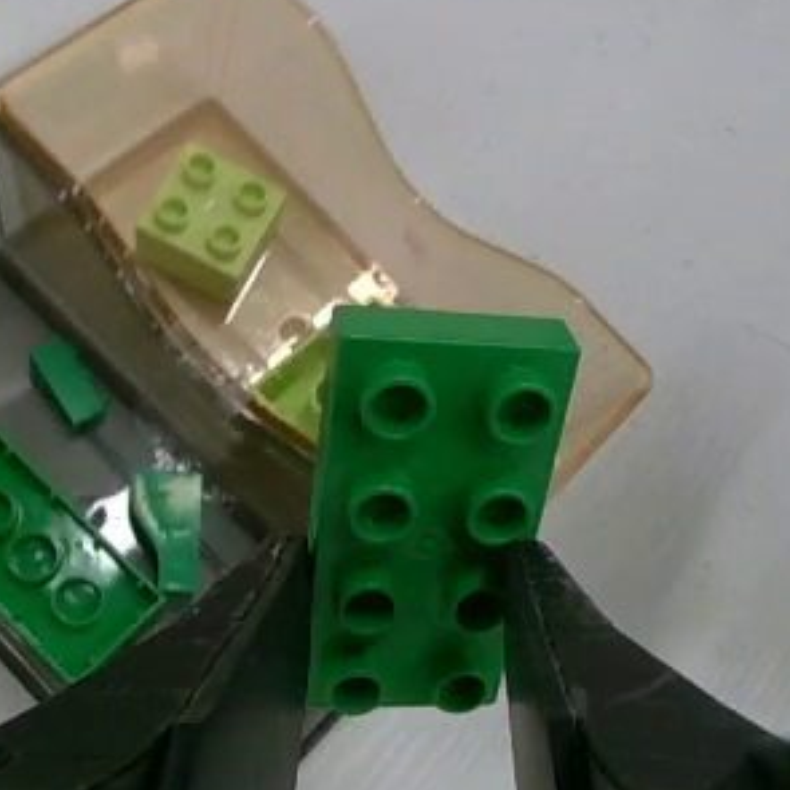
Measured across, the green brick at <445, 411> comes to 1.2 inches.
